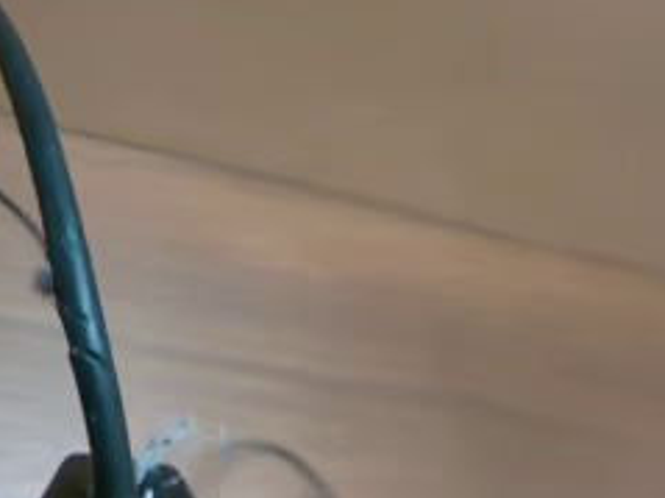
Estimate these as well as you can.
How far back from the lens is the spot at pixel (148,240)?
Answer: roughly 68.1 cm
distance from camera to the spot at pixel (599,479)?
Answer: roughly 81.5 cm
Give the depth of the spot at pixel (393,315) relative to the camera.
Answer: roughly 77.7 cm
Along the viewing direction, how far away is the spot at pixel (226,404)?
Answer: roughly 65.8 cm
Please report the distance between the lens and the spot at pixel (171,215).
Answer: roughly 70.3 cm
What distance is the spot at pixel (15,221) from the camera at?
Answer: roughly 62.8 cm
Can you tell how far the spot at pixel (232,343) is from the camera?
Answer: roughly 68.3 cm
